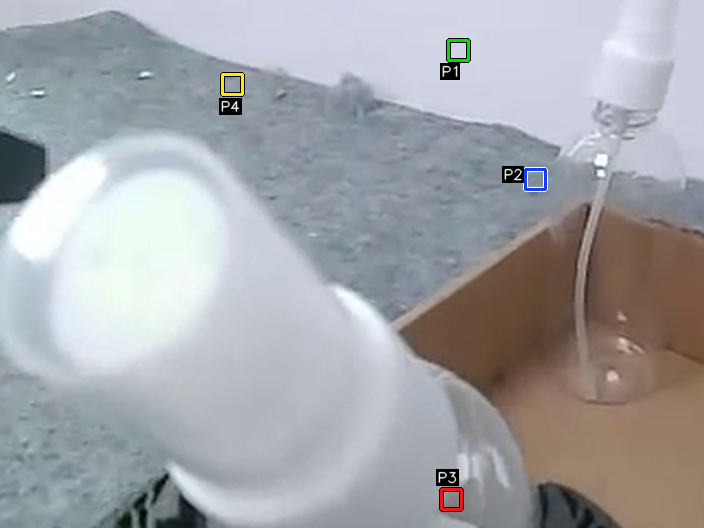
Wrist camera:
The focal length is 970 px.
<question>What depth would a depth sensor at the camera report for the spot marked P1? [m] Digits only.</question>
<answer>0.603</answer>
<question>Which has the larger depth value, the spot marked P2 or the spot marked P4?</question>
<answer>spot marked P4</answer>
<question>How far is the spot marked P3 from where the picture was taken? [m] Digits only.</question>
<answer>0.112</answer>
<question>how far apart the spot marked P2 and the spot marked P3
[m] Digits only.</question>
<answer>0.460</answer>
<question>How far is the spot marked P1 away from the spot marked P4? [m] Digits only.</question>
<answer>0.167</answer>
